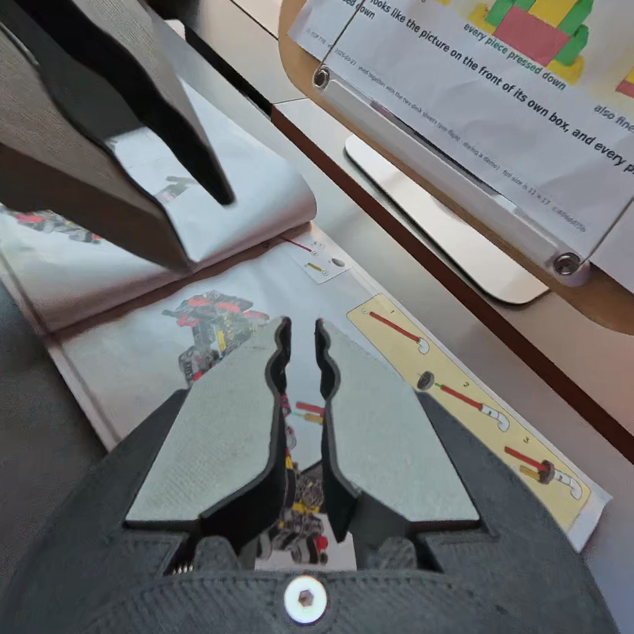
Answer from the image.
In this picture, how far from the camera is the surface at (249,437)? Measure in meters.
0.078 meters.
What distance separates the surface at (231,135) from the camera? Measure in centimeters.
30.3 centimeters.
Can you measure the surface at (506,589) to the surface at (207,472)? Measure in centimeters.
5.6 centimeters.
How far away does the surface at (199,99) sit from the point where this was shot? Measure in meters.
0.339 meters.
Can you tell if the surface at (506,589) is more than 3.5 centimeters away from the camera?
Yes.
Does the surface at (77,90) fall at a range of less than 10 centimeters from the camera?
No.
